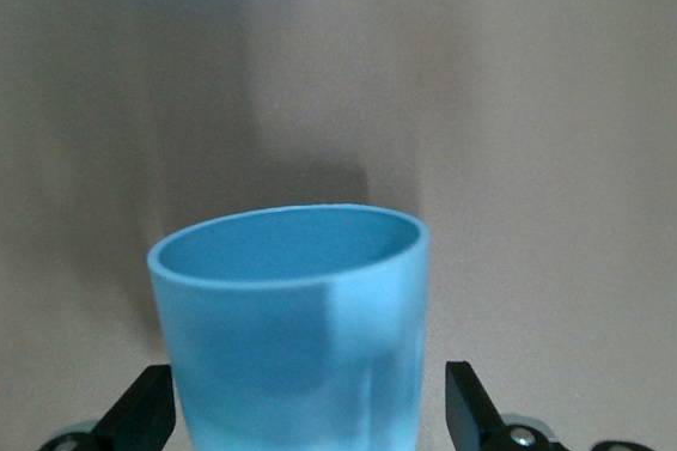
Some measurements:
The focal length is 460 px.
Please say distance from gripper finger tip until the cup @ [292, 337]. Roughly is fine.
The fingertips are 6 centimetres from the cup @ [292, 337].
